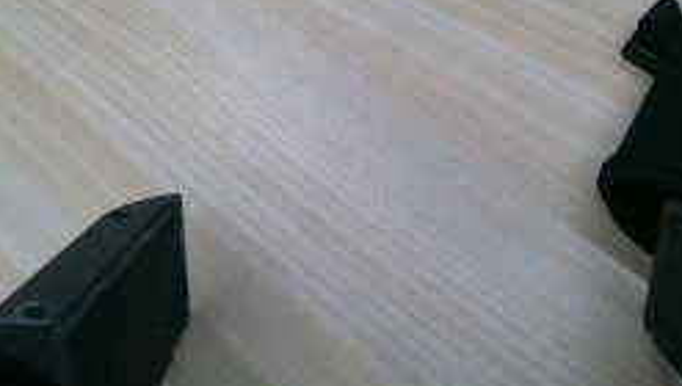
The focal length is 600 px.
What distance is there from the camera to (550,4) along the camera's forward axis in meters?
0.14

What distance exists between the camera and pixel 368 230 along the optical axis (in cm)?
11.3

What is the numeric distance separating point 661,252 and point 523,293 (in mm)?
28

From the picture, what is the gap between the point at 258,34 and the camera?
0.449ft

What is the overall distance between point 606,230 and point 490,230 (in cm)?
2.2

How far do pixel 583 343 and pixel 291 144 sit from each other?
6.6 centimetres

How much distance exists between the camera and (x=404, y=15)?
13.8cm

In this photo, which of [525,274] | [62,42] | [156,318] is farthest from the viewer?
[62,42]

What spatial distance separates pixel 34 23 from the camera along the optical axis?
14.0cm

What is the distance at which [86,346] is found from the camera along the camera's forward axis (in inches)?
2.47

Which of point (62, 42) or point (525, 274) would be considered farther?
point (62, 42)

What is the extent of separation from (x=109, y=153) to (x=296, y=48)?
4.6 centimetres

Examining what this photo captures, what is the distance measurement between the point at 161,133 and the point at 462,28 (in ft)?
0.23

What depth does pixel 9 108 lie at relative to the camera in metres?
0.13

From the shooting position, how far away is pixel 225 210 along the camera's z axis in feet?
0.38

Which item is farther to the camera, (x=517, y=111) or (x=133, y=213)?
(x=517, y=111)

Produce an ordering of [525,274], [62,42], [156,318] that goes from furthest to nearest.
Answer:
[62,42], [525,274], [156,318]

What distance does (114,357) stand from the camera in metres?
0.07

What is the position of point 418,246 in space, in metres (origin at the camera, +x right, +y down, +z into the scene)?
(0.014, 0.010, 0.112)

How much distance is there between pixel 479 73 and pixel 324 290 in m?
0.06

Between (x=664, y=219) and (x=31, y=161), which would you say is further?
(x=31, y=161)

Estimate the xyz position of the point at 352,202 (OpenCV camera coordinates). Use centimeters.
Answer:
(0.2, 0.2, 11.6)

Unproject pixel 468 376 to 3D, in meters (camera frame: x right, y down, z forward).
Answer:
(0.021, 0.031, 0.100)
